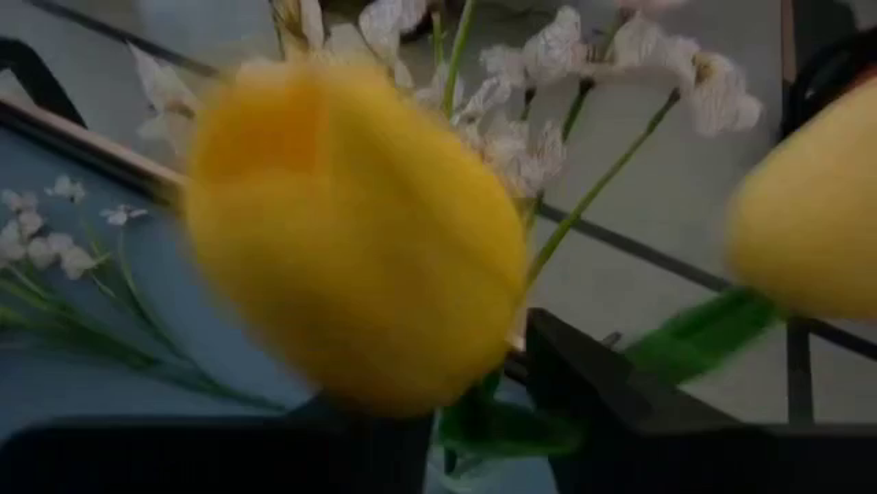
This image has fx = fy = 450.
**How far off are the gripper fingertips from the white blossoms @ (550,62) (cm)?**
7.3 cm.

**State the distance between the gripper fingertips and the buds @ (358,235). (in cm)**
5.7 cm, roughly.

